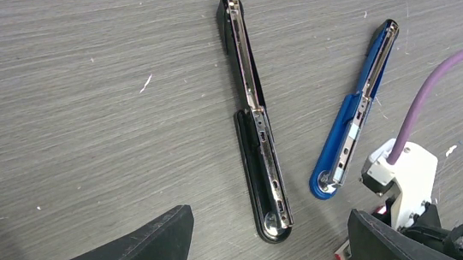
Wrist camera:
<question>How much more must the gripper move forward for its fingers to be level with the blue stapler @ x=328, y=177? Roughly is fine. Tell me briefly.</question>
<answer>Close to 174 millimeters.</answer>
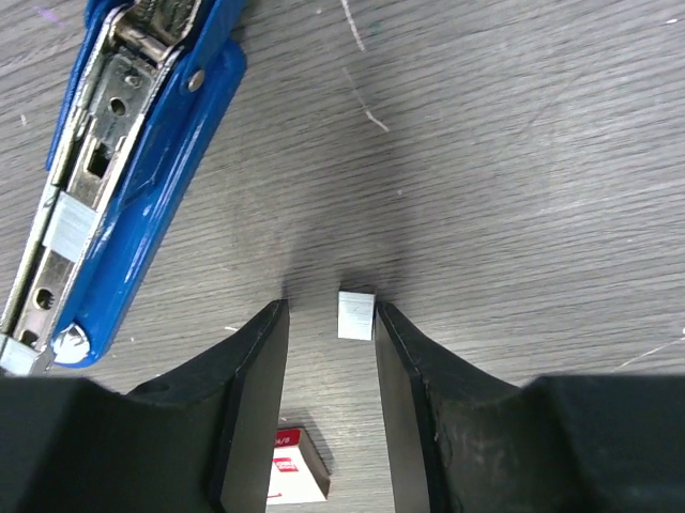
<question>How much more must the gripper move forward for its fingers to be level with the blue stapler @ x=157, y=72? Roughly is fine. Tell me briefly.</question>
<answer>Close to 9 millimeters.</answer>
